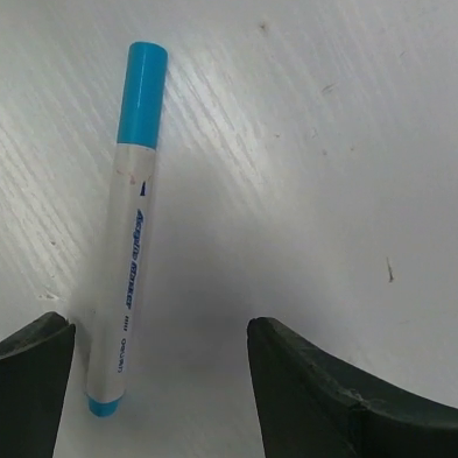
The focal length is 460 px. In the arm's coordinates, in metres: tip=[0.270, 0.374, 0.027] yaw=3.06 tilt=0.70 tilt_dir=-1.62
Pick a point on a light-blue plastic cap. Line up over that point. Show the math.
Light-blue plastic cap: pixel (141, 93)
Going straight down, the gripper lands at: (159, 316)
Gap right in the image: about -0.005 m
Gap up in the image: about 0.073 m
Image right, in the arm's axes = (cos(yaw), sin(yaw)) = (cos(3.06), sin(3.06)) = (-0.997, 0.082)
Image up, in the arm's axes = (-sin(yaw), cos(yaw)) = (-0.082, -0.997)
Move = gap right * image right + gap up * image up = -0.005 * (-0.997, 0.082) + 0.073 * (-0.082, -0.997) = (-0.001, -0.073) m
Goal = tip + move = (0.270, 0.374) + (-0.001, -0.073) = (0.269, 0.301) m
Length of the move = sqrt((-0.001)^2 + (-0.073)^2) = 0.073 m
Lined up to begin with (within 0.02 m)? 0.073 >= 0.02, so no
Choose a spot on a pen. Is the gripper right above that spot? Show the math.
Pen: pixel (124, 245)
Going straight down, the gripper lands at: (159, 316)
Gap right in the image: about -0.011 m
Gap up in the image: about 0.026 m
Image right, in the arm's axes = (cos(yaw), sin(yaw)) = (cos(3.06), sin(3.06)) = (-0.997, 0.082)
Image up, in the arm's axes = (-sin(yaw), cos(yaw)) = (-0.082, -0.997)
Move = gap right * image right + gap up * image up = -0.011 * (-0.997, 0.082) + 0.026 * (-0.082, -0.997) = (0.009, -0.027) m
Goal = tip + move = (0.270, 0.374) + (0.009, -0.027) = (0.279, 0.347) m
Length of the move = sqrt(0.009^2 + (-0.027)^2) = 0.028 m
Lined up (within 0.02 m)? 0.028 >= 0.02, so no
